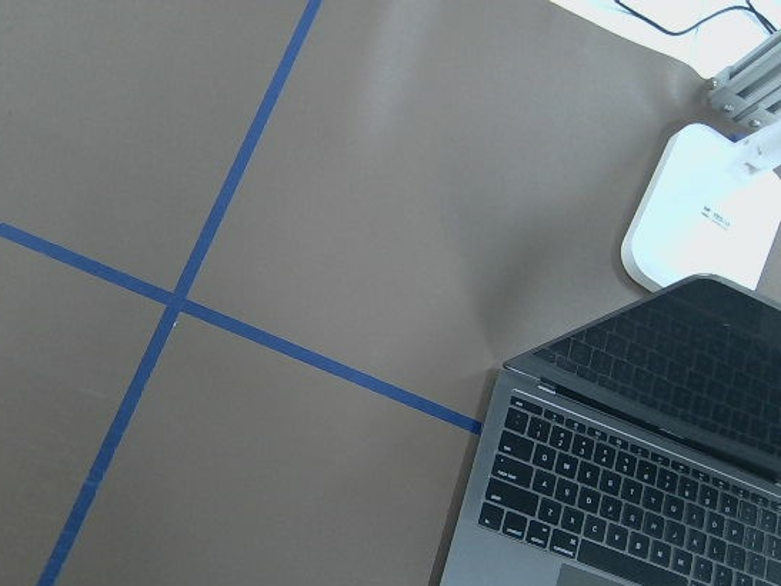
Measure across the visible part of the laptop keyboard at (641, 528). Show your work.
Actual size ~ 10.1 cm
Edges: (623, 577), (667, 458)
Size in the image = sqrt((667 - 623)**2 + (577 - 458)**2) = 127 px
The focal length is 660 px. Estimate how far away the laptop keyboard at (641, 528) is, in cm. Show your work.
Distance from the camera = focal length * actual size / size in the image = 660 * 10.1 / 127 = 52.5 cm
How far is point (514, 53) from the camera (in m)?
0.58
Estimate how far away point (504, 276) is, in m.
0.54
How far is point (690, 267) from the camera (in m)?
0.56
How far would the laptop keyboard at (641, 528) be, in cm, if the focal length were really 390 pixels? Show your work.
Distance from the camera = focal length * actual size / size in the image = 390 * 10.1 / 127 = 31.0 cm
